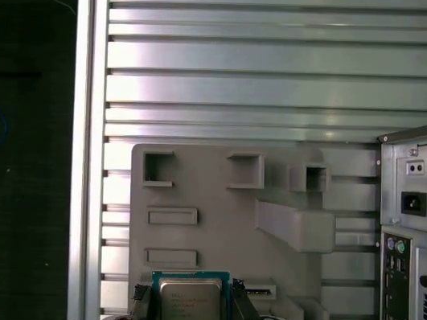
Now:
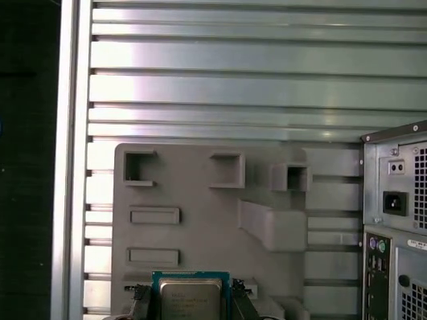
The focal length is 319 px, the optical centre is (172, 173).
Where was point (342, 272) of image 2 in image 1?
[358, 273]
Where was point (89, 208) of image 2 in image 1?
[106, 209]
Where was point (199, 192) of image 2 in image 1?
[217, 192]
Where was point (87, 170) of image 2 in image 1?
[103, 171]
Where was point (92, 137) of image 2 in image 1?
[109, 138]
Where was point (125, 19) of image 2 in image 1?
[140, 19]
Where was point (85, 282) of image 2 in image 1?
[102, 283]
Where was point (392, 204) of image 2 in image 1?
[411, 205]
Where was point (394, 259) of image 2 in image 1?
[414, 259]
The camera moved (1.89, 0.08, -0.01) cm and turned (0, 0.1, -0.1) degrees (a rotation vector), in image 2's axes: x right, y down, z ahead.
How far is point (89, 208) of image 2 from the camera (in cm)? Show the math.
In image 1: (106, 209)
Lens distortion: small
Without the rotation = (106, 209) rotated by (0, -0.1, 0.1) degrees = (105, 209)
Parallax in x = 105 - 89 = 16 px
Pixels from centre = 105 - 172 = -67 px
Depth = (focal length · move right - pixels from centre · move ahead) / parallax = (319 · 1.89 - (-67) · (-0.01)) / 16 = (602.91 - 0.67) / 16 = 602.24 / 16 = 37.6 cm
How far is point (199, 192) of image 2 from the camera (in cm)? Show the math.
In image 1: (217, 192)
Lens distortion: small
Without the rotation = (217, 192) rotated by (0, -0.1, 0.1) degrees = (216, 192)
Parallax in x = 216 - 199 = 17 px
Pixels from centre = 216 - 172 = 44 px
Depth = (focal length · move right - pixels from centre · move ahead) / parallax = (319 · 1.89 - 44 · (-0.01)) / 17 = (602.91 - (-0.44)) / 17 = 603.35 / 17 = 35.5 cm
